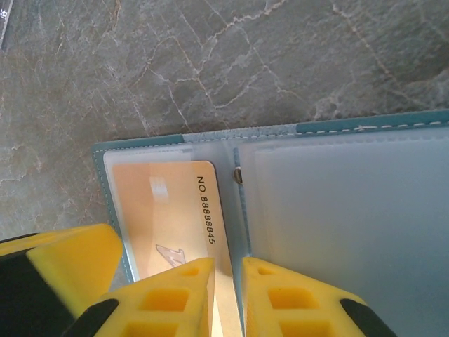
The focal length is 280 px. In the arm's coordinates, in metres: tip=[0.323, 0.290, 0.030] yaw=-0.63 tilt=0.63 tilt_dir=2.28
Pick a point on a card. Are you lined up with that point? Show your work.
Card: pixel (170, 215)
Going straight down, the gripper lands at: (229, 268)
Error right in the image ≈ -0.027 m
Error up in the image ≈ 0.012 m
Image right, in the arm's axes = (cos(yaw), sin(yaw)) = (cos(-0.63), sin(-0.63)) = (0.808, -0.589)
Image up, in the arm's axes = (-sin(yaw), cos(yaw)) = (0.589, 0.808)
Move = error right × image right + error up × image up = -0.027 × (0.808, -0.589) + 0.012 × (0.589, 0.808) = (-0.015, 0.026) m
New position = tip + move = (0.323, 0.290) + (-0.015, 0.026) = (0.308, 0.316) m
Distance to move = √((-0.015)² + 0.026²) = 0.030 m
Lined up (within 0.02 m)? 0.030 ≥ 0.02, so no
